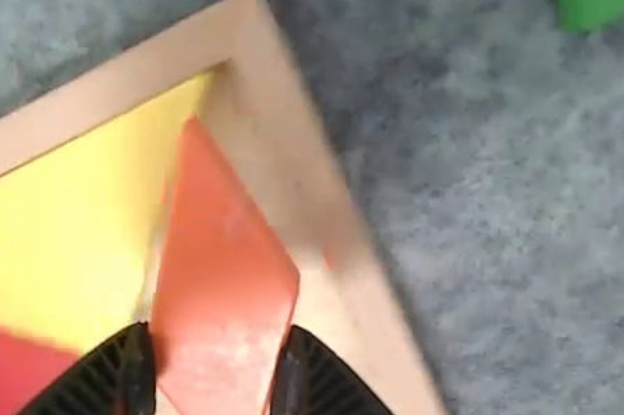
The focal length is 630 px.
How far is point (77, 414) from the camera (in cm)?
9.9
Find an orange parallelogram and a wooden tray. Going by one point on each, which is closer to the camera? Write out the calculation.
Orange parallelogram: at (223, 291), depth ≈ 11.8 cm
Wooden tray: at (346, 234), depth ≈ 14.5 cm
Compare the depths: 11.8 < 14.5
Closer: orange parallelogram
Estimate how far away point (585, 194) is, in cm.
13.8
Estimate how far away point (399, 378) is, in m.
0.16
